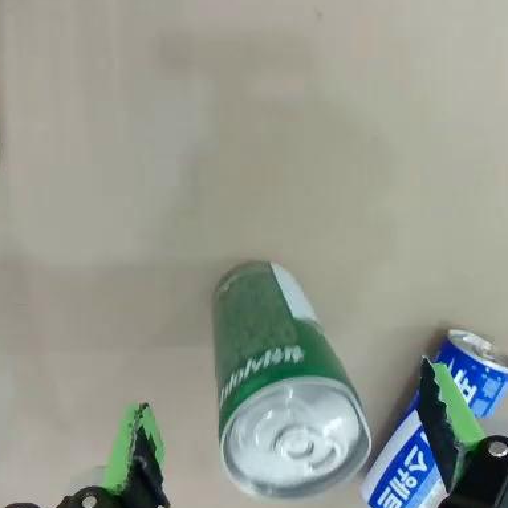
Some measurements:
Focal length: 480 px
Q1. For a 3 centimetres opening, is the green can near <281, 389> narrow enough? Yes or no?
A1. no

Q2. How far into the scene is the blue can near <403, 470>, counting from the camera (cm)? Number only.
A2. 28.3

